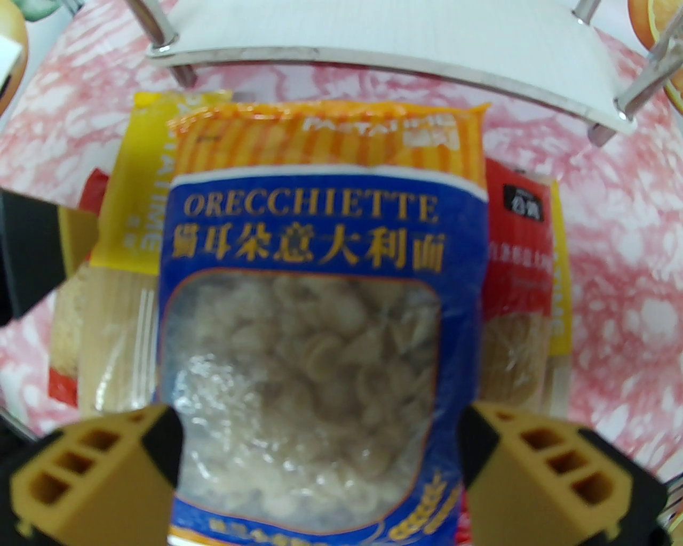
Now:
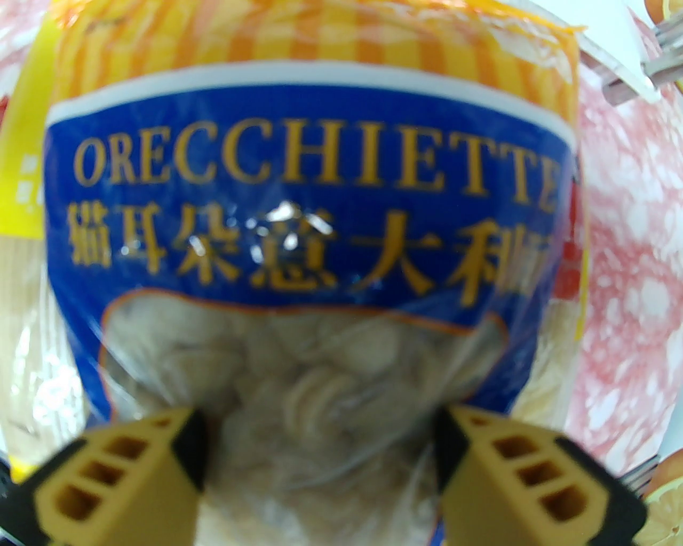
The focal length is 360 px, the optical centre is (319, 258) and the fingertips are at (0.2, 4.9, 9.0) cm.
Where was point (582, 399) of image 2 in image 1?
[587, 414]
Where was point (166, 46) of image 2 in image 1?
[244, 154]
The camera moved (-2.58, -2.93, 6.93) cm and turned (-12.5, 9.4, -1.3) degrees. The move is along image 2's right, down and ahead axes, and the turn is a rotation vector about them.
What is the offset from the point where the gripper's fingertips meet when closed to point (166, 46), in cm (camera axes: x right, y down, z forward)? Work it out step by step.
Match in image 1: (244, 154)
Lens distortion: small
Without the rotation = (244, 154) rotated by (12.5, -9.4, 1.3) degrees = (172, 50)
Disparity in x = 172 − 166 = 6 px, too small to triangulate
Estimated depth ≈ 7.6 cm
Right of the camera ≈ -4.1 cm
Down from the camera ≈ -5.7 cm
Offset = (right, down, depth) − fingertips = (-4.1, -5.7, 7.6) − (0.2, 4.9, 9.0) = (-4.3, -10.6, -1.4) cm
Between the fingers? no
